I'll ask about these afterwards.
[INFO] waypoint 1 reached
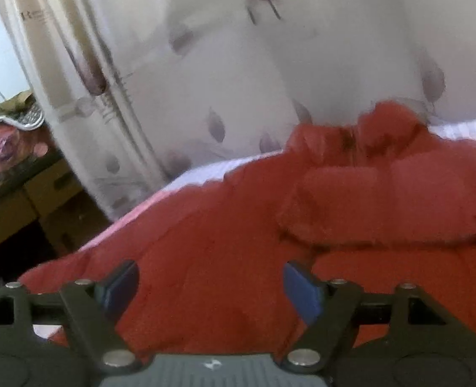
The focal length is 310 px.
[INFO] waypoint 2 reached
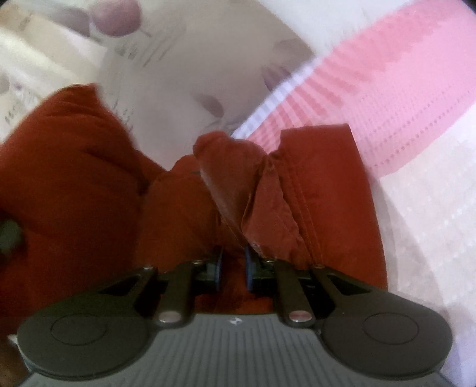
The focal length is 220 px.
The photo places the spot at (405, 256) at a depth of 9.5cm.
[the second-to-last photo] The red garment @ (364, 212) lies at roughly 28.7cm from the camera.
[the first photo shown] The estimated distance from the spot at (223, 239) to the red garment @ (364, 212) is 16.8cm.
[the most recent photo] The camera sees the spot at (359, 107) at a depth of 19.5cm.
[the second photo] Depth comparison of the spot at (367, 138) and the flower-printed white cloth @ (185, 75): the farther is the flower-printed white cloth @ (185, 75).
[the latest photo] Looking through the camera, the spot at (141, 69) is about 36.9cm away.
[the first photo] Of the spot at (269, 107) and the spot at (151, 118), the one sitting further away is the spot at (151, 118).
